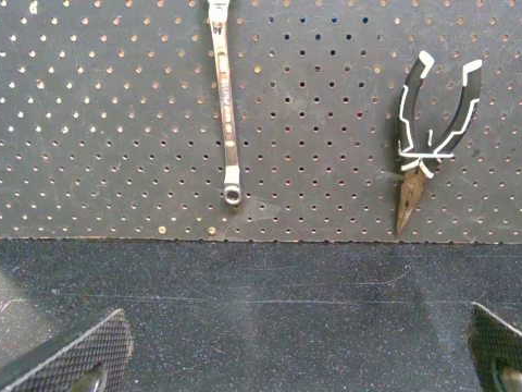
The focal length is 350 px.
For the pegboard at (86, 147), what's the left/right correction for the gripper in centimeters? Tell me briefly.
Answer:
Probably 20.9 cm to the left.
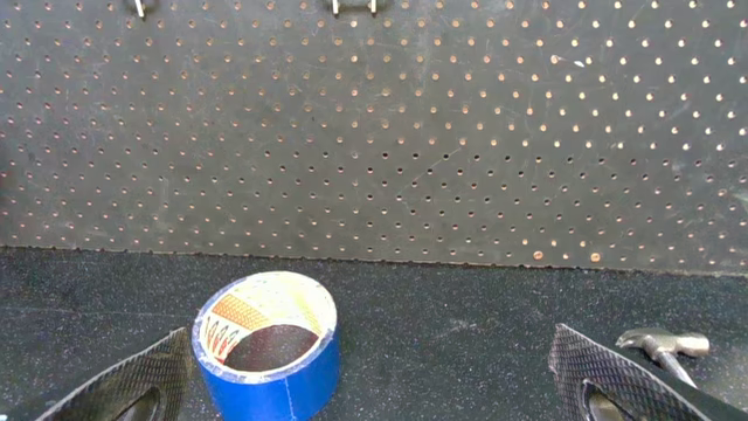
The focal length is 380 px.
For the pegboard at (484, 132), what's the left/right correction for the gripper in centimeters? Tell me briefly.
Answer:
Probably 8.8 cm to the right.
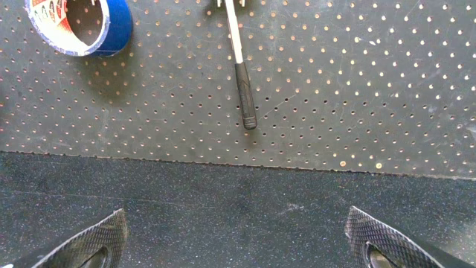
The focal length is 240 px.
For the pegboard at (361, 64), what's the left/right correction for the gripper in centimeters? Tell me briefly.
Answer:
Probably 15.0 cm to the right.
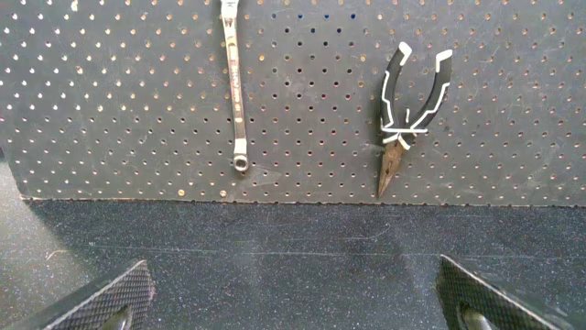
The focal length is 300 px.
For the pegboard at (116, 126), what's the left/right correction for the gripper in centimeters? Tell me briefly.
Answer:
Probably 20.8 cm to the left.
